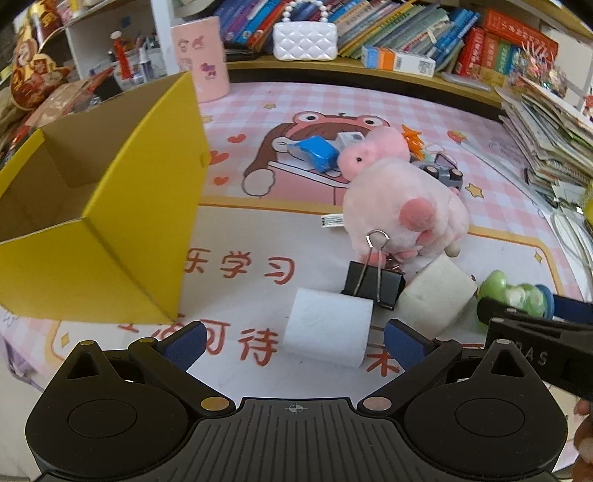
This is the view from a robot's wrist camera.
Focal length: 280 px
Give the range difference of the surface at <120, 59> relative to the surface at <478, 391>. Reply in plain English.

That's about 37.8 cm.

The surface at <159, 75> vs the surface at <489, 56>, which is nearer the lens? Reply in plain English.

The surface at <489, 56> is the nearer one.

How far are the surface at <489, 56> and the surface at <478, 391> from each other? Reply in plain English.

I'd say 73.3 cm.

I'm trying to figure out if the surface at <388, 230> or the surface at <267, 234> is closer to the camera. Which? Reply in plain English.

The nearer one is the surface at <388, 230>.

